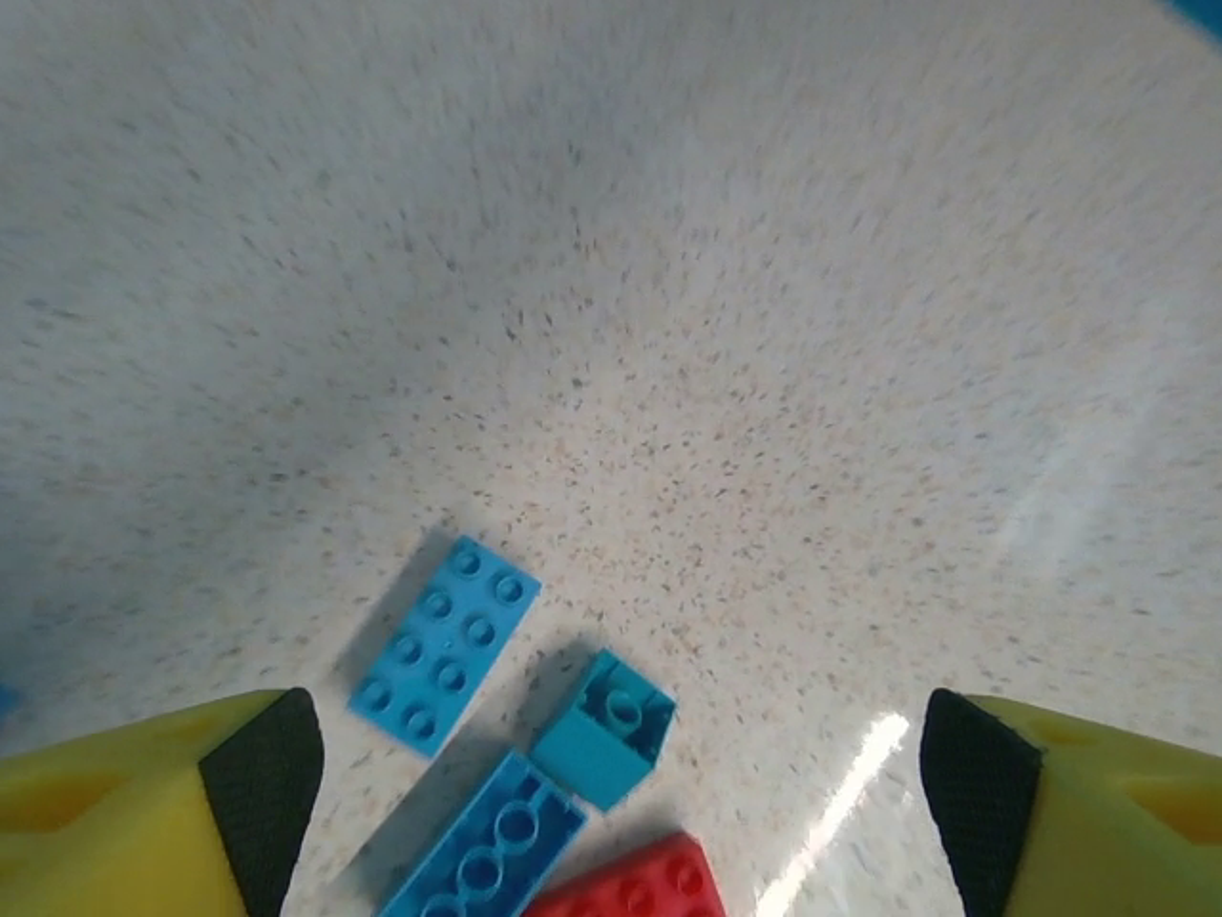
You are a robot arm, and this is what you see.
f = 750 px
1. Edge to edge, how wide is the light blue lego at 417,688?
3.0 centimetres.
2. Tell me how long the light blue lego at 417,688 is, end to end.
6.2 centimetres.
